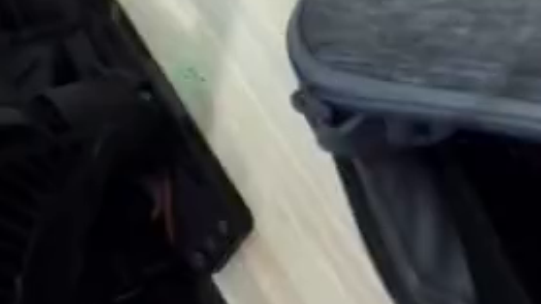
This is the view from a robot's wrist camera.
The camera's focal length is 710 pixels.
Looking at this photo, what's the depth of the point at (x=375, y=229)? I need it in centimetres.
19.3 centimetres
How far off is the point at (x=351, y=22) from whoever took this picture? I need it in centimetres.
20.1 centimetres
So how far away from us is the point at (x=363, y=124) in this picture? I need it in centimetres.
17.9 centimetres
How far away from the viewer does the point at (x=369, y=264) sit? I need it in centimetres.
33.7 centimetres
Camera-to-point at (x=318, y=153) range? I need it in centimetres.
34.1 centimetres
how far is it the point at (x=351, y=22) to the point at (x=318, y=153)
I need it in centimetres.
14.5 centimetres
How far from the camera would you say the point at (x=210, y=124) is? I need it in centimetres.
40.4 centimetres
